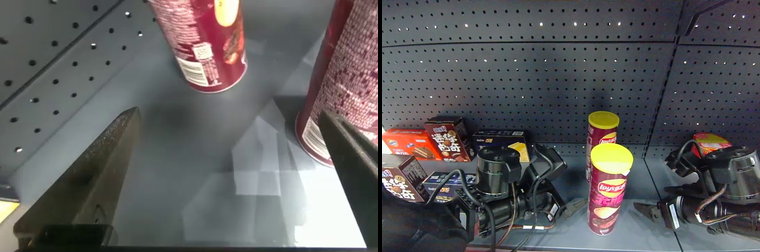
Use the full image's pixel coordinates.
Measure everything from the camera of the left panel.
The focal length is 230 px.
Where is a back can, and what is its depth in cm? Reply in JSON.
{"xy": [205, 42], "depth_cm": 16.6}
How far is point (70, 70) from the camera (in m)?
0.222
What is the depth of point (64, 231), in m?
0.062
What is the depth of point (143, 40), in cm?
26.7
